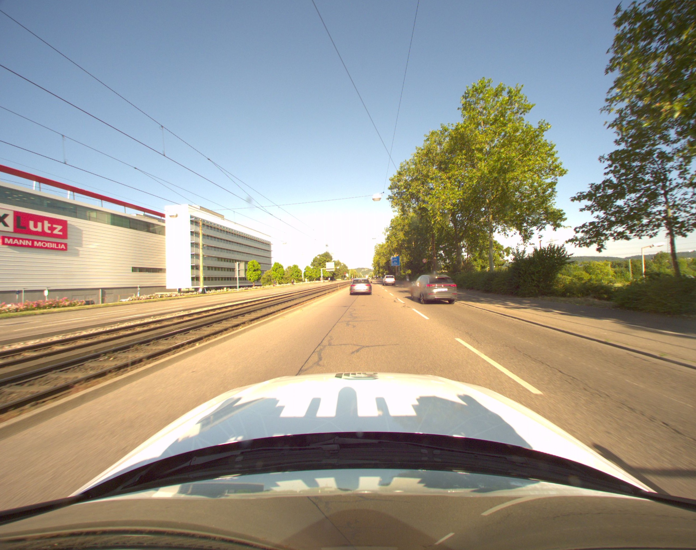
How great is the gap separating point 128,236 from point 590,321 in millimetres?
101278

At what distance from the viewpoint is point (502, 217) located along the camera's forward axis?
70.9ft

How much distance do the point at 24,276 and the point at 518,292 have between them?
87.3 metres

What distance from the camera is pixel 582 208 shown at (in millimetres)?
10484

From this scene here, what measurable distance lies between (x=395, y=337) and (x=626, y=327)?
633 centimetres

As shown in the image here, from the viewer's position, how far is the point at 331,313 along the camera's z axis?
11.1 m

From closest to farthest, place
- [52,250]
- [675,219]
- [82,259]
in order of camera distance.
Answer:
1. [675,219]
2. [52,250]
3. [82,259]

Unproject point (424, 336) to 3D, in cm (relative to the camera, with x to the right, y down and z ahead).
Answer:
(182, 157, 659)

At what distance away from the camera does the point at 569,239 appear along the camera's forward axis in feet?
36.0

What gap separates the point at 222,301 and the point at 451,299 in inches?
761

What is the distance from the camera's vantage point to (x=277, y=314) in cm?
1172

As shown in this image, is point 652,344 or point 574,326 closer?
point 652,344

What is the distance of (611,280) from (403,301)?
11.2 metres

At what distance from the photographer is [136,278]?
78740mm

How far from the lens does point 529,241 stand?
2277 centimetres

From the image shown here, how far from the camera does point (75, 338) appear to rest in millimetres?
8480

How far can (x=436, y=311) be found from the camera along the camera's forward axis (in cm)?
1139

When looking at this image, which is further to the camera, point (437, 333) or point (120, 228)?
point (120, 228)

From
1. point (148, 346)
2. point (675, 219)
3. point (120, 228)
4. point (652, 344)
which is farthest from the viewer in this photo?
point (120, 228)

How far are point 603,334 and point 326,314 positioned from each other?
8.44m

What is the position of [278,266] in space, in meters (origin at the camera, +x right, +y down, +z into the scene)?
(-21.53, -1.96, 75.66)

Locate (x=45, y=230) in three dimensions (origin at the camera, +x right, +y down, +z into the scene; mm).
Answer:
(-67754, -9450, 57367)

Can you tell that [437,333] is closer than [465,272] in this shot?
Yes
